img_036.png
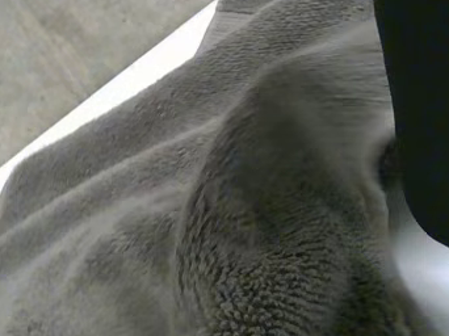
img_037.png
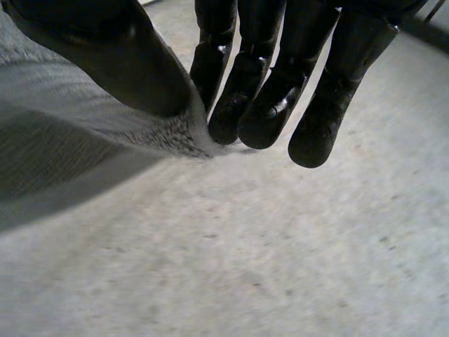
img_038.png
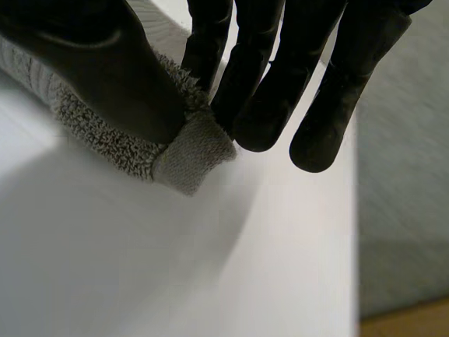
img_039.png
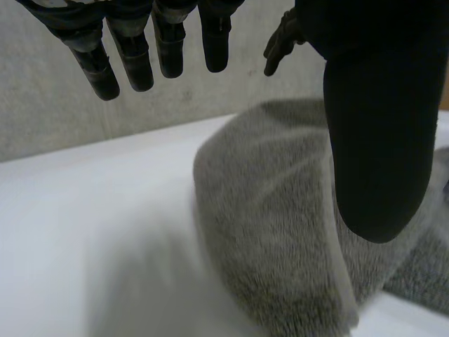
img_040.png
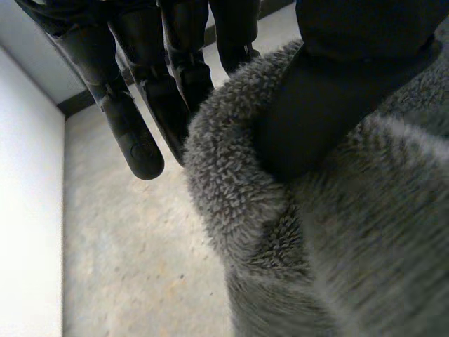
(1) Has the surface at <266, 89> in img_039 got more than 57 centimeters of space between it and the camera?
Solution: yes
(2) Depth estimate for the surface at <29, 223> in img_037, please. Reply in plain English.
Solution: About 53.5 centimeters from the camera.
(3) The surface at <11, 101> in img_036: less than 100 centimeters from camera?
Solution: yes
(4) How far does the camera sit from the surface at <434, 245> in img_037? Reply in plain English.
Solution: It's about 63.3 centimeters away.
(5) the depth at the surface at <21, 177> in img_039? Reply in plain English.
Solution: Its depth is about 49.7 centimeters.
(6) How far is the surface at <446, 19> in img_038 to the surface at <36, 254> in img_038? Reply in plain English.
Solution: The distance is about 62.8 centimeters.
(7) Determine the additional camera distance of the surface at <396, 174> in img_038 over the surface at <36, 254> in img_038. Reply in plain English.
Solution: 50.4 centimeters more distance.
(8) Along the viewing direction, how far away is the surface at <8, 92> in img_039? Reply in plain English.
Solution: Close to 54.8 centimeters.
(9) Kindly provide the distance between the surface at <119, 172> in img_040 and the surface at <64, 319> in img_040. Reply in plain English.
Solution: 44.3 centimeters or so.
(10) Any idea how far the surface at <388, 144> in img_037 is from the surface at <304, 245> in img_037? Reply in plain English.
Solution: Roughly 44.2 centimeters.
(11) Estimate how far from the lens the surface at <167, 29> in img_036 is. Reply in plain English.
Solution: Roughly 73.8 centimeters.
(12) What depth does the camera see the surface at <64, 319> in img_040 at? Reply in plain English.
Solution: The surface at <64, 319> in img_040 sits about 67.5 centimeters away.
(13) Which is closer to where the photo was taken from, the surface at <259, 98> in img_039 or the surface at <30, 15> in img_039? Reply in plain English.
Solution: The surface at <30, 15> in img_039, I think.
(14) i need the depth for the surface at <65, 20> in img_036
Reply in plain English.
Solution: Approximately 66.5 centimeters.
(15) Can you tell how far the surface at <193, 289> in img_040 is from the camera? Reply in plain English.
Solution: Approximately 60.7 centimeters.
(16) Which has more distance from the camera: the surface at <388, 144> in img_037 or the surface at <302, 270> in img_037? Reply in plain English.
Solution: That would be the surface at <388, 144> in img_037.
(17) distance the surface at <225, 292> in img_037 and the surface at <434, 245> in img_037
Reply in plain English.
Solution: The distance is about 50.3 centimeters.
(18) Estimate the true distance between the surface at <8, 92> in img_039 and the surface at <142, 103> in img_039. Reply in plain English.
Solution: Around 26.5 centimeters.
